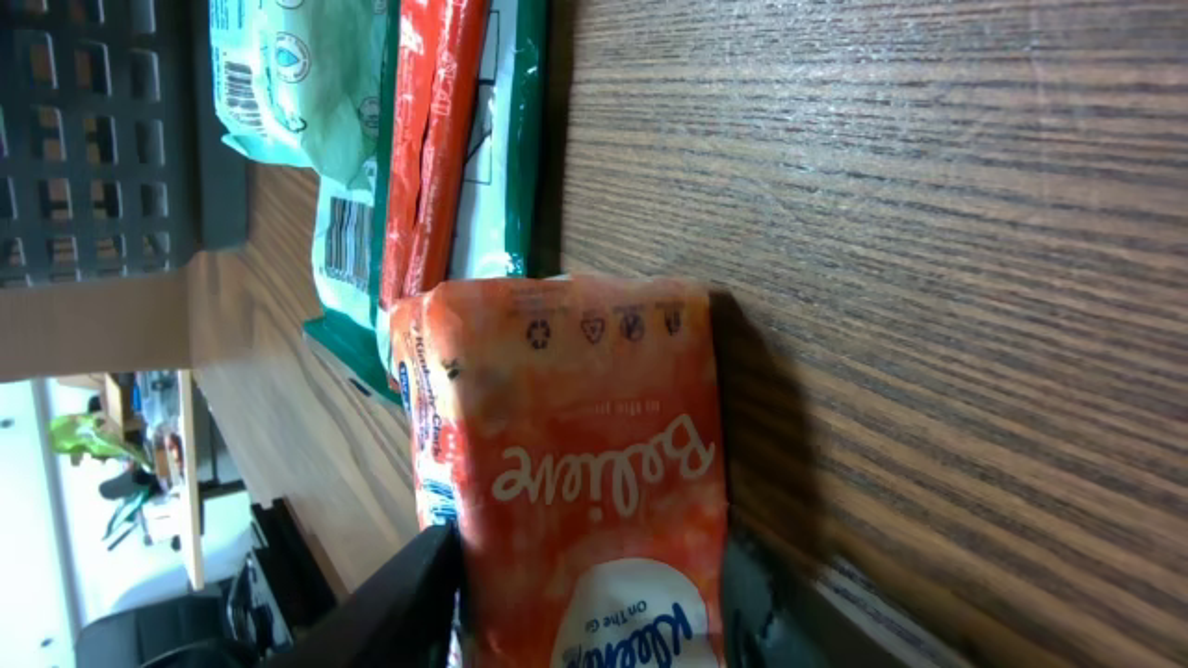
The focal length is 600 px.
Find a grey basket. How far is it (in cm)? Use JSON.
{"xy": [104, 166], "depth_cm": 33.6}
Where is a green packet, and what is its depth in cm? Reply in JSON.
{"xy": [294, 47], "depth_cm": 16.7}
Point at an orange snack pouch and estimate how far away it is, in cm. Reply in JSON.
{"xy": [559, 373], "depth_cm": 9.1}
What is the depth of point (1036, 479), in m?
0.077
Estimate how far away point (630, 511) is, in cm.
9.5
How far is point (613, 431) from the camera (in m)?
0.095
